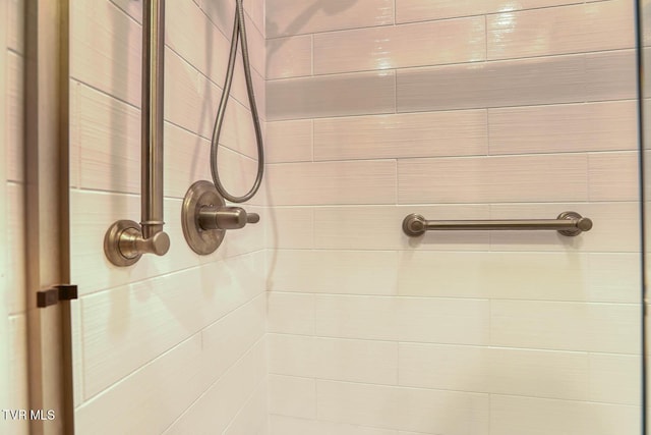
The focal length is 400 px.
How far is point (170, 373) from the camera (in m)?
0.677
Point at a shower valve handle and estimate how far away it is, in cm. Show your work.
Pixel: (226, 218)
Edge pixels: (199, 218), (259, 217)
Size in the image = √((259 − 199)² + (218 − 217)²) = 60 px
Physical size ≈ 11.0 cm
Distance = focal length × physical size ÷ size in the image = 400 × 11.0 ÷ 60 = 73.3 cm
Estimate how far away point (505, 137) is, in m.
0.931
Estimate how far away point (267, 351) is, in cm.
106.1
